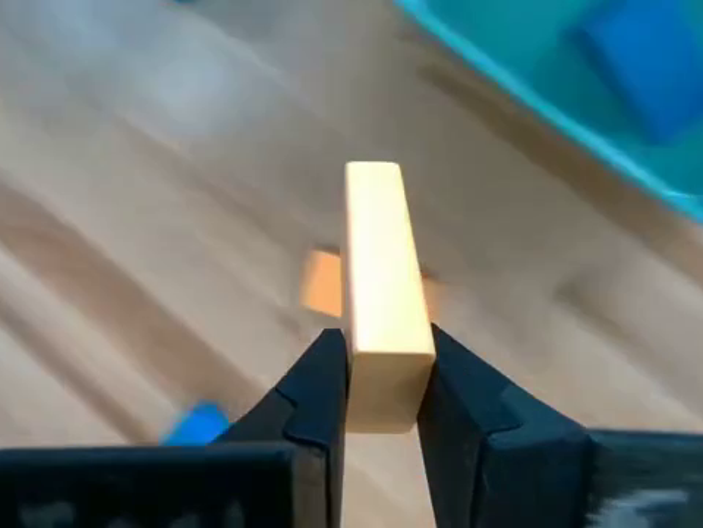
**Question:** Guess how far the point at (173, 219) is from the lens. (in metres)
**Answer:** 0.258

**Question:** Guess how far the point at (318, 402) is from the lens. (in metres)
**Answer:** 0.070

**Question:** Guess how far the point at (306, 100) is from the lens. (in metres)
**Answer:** 0.237

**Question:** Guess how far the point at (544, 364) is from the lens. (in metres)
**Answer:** 0.238

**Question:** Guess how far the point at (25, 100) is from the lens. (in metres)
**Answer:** 0.262

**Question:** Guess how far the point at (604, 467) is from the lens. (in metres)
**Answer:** 0.036

